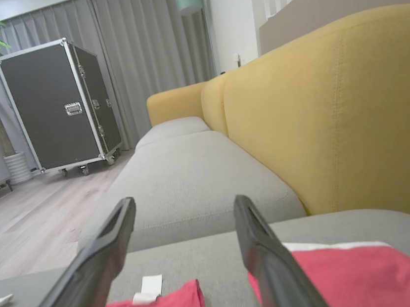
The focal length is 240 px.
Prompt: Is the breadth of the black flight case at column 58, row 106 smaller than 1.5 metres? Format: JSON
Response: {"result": true}

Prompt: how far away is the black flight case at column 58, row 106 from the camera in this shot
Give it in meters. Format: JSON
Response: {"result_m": 2.39}

